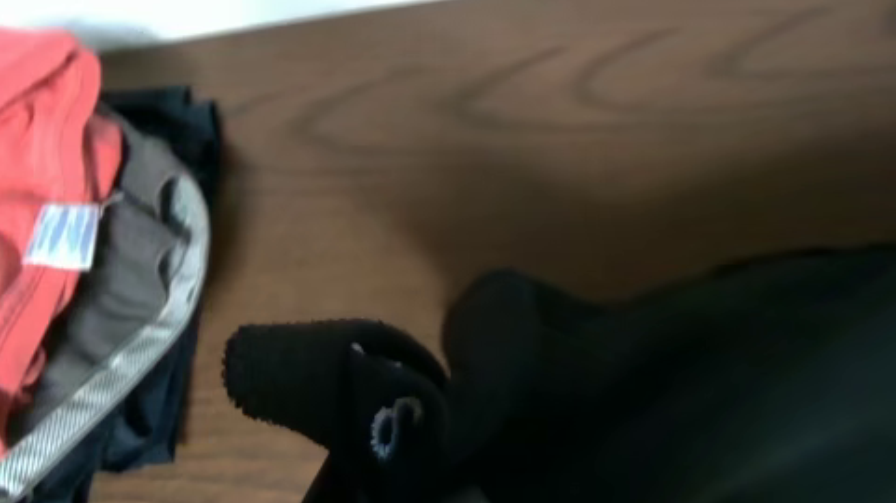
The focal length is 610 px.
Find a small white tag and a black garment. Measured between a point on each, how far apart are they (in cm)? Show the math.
Small white tag: pixel (62, 244), depth ≈ 29.6 cm
Black garment: pixel (723, 427), depth ≈ 31.0 cm
Difference in the image plane ≈ 34.6 cm
Depth difference = 31.0 − 29.6 = 1.4 cm
Distance = √(difference in the image plane² + depth difference²) = √(34.6² + 1.4²) = 34.6 cm
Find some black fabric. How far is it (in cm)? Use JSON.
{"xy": [133, 438], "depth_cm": 32.5}
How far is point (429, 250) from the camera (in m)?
0.40
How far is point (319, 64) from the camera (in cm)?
46.2
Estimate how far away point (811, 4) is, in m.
0.46
